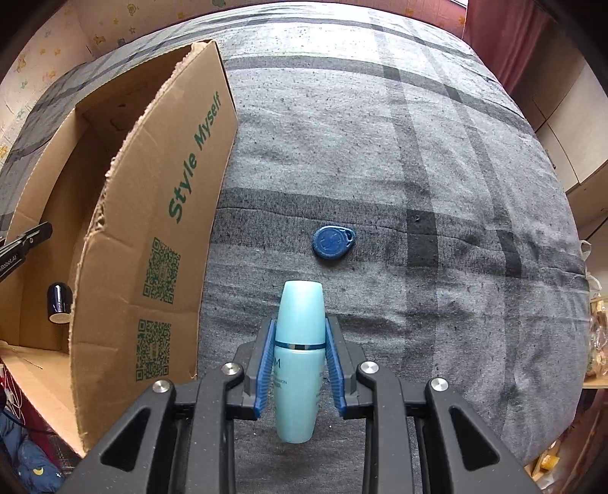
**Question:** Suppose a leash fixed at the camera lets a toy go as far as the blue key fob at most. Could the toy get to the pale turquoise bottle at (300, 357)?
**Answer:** yes

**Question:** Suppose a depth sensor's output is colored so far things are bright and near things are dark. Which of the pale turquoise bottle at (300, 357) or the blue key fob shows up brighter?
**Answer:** the blue key fob

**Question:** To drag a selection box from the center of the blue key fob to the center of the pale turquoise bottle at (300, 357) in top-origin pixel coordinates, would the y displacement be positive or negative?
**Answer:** positive

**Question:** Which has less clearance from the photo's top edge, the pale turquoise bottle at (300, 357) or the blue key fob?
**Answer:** the blue key fob

